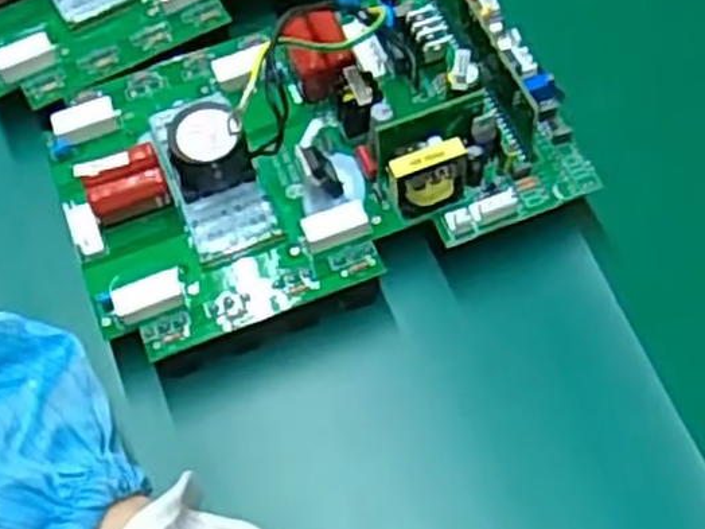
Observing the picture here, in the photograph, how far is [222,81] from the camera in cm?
36.6

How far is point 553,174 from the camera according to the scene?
0.35 m

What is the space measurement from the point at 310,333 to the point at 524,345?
3.04 inches

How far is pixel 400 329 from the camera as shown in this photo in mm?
354

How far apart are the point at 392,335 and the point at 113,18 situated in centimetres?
16.8

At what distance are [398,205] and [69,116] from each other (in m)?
0.12

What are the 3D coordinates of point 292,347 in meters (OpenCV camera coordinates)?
(-0.022, 0.030, 0.356)

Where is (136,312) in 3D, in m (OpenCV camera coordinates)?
(-0.071, 0.016, 0.323)

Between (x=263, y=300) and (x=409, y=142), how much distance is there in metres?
0.07

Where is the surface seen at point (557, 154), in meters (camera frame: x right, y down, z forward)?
(0.075, -0.040, 0.353)

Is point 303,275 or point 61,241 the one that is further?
point 61,241

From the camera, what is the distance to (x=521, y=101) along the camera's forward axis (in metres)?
0.33

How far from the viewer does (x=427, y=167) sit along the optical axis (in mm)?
327

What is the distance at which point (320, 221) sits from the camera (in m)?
0.33

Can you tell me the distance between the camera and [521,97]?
1.072 ft

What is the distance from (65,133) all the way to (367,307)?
0.13 metres

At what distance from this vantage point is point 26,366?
0.30 m

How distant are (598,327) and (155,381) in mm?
158

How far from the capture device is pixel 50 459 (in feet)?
0.90

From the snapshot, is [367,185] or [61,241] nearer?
[367,185]

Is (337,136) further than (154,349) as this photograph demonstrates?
Yes
